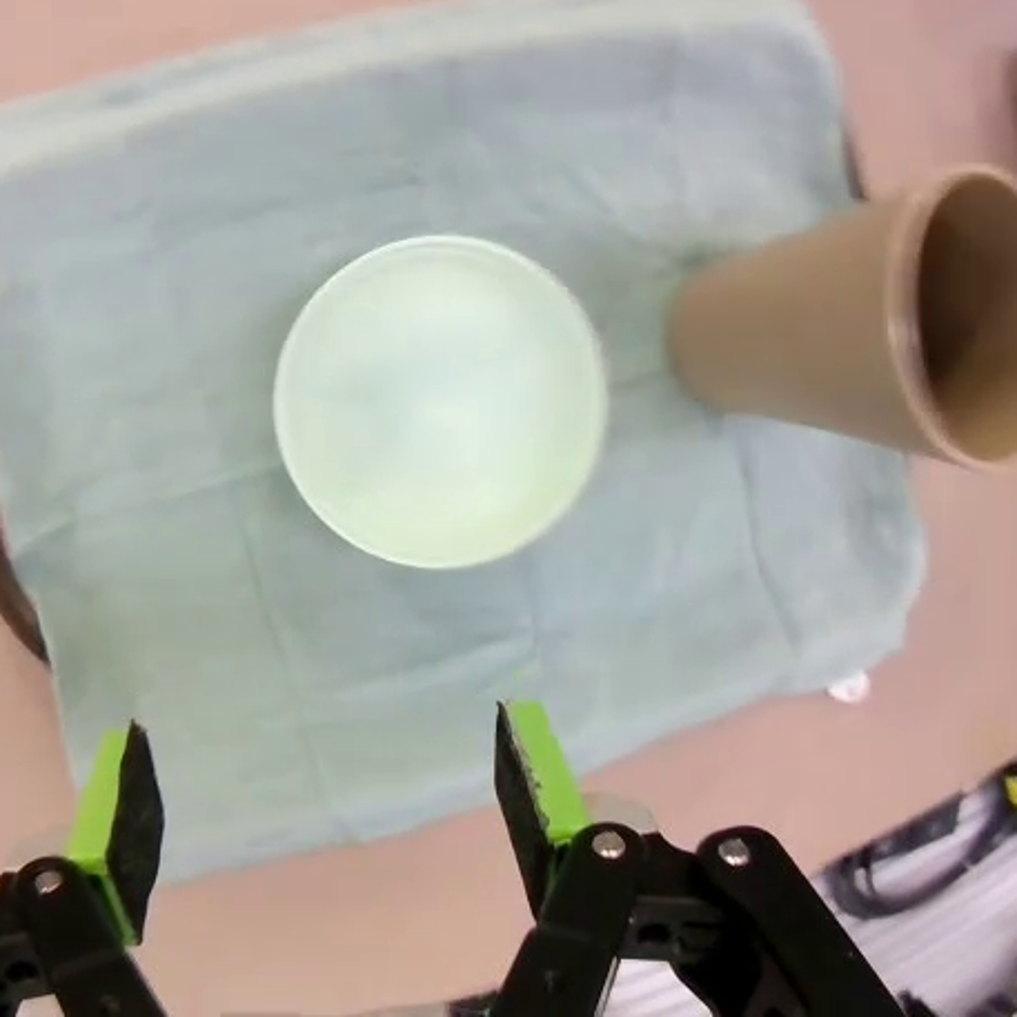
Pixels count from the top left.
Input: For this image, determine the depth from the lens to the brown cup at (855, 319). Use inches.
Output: 7.3 in.
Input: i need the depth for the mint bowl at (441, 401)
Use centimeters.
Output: 30.2 cm.
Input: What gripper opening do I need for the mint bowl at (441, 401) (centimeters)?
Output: 11.7 cm.
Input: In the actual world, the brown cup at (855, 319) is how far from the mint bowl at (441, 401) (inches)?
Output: 6.2 in.
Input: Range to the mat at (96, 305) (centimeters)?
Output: 30.6 cm.
